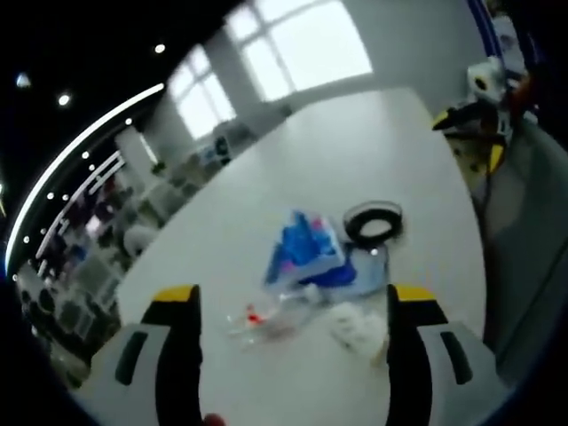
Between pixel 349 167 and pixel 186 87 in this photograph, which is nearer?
pixel 349 167

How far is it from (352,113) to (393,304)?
3.887 feet

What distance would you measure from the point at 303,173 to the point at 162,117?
5.200 m

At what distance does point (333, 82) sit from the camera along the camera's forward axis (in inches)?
77.26

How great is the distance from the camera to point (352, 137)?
28.24 inches

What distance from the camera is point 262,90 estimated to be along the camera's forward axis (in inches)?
96.58

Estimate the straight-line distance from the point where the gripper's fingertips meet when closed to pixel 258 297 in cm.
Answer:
23.7

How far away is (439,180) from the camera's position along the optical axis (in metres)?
0.345

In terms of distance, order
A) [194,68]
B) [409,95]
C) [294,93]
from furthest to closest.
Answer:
[194,68]
[294,93]
[409,95]

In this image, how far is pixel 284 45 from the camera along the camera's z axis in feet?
5.886

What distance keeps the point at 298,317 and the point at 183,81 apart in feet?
14.417

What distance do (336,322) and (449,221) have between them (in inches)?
10.95

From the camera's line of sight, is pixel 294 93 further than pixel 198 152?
No

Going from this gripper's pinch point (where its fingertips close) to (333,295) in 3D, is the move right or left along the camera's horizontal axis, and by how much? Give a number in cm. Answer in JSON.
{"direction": "right", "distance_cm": 6.6}

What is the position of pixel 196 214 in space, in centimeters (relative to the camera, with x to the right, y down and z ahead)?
(-41.5, 2.6, 75.0)

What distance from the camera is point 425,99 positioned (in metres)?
1.512

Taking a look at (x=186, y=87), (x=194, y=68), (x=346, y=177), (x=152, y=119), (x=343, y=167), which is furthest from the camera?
(x=152, y=119)

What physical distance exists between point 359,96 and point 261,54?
1651 mm

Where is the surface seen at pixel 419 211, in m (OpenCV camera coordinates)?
(0.256, 0.007, 0.316)

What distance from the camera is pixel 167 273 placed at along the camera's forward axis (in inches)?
19.48

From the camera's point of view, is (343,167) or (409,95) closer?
(343,167)

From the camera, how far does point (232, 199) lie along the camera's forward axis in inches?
27.69

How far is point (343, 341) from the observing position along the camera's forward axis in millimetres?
170

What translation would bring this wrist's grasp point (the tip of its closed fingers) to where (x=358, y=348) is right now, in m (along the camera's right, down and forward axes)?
(0.074, 0.098, 0.025)

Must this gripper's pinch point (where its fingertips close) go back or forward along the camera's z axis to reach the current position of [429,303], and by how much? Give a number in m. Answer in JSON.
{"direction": "back", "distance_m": 0.052}

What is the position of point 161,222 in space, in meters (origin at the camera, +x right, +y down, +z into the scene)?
(-2.024, 0.220, 2.438)

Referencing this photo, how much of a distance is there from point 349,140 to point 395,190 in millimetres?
391
